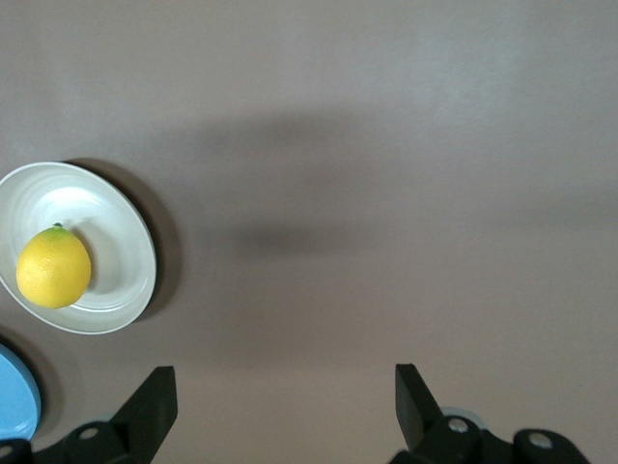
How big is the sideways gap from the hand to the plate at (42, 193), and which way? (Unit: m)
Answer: Left 0.277 m.
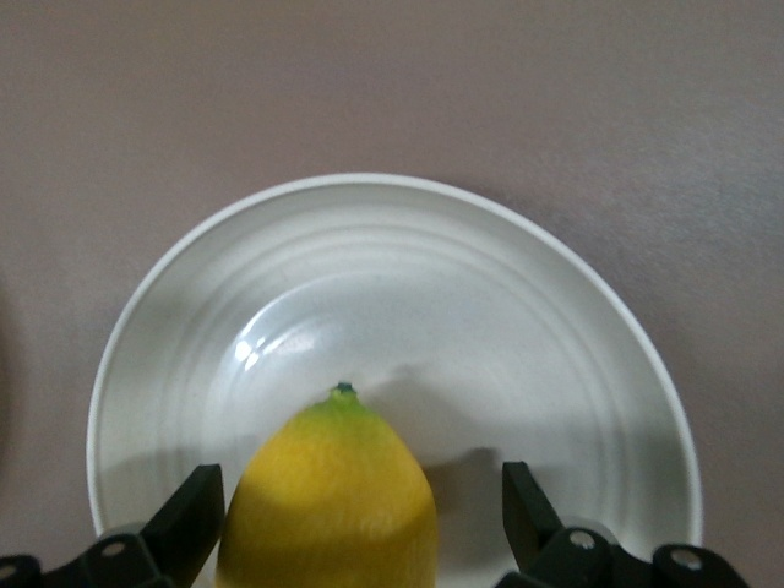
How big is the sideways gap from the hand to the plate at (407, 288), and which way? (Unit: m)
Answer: Right 0.015 m.
